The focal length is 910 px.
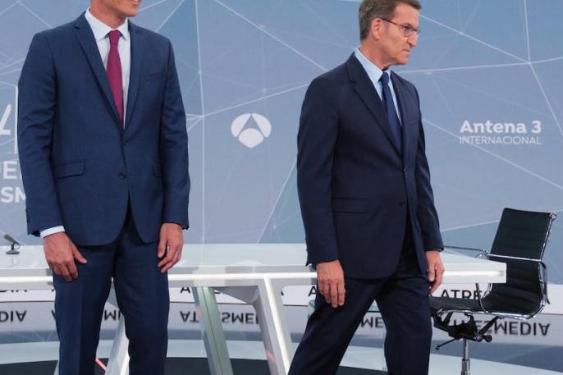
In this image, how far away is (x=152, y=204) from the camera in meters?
2.75

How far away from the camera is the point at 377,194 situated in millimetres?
2924

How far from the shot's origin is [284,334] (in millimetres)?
3463

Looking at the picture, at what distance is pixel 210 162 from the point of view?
25.9ft

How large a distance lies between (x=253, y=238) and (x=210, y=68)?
152cm

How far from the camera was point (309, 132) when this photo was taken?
2912 mm

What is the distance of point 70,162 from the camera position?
269 cm

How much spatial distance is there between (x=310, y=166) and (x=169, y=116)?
0.47 meters

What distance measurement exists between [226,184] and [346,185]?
16.4 ft

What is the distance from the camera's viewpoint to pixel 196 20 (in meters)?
7.94

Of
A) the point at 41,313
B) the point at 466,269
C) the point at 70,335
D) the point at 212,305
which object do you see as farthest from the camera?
the point at 41,313

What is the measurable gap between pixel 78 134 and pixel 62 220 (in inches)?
10.2

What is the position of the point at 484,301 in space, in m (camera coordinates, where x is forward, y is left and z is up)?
(4.61, -1.04, -0.58)

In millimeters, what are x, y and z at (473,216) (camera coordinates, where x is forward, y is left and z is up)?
(7769, -1647, -247)

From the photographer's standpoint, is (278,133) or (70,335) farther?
(278,133)

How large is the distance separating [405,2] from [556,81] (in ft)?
16.8

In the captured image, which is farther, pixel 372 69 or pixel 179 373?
pixel 179 373

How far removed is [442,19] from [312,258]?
17.7ft

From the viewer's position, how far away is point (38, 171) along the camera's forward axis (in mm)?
2635

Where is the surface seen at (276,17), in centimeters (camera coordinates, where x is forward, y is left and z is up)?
(796, 4, 148)

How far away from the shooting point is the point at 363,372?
16.5 ft

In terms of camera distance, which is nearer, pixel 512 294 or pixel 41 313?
pixel 512 294

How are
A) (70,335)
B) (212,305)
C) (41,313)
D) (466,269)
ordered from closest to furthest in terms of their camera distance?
(70,335), (466,269), (212,305), (41,313)
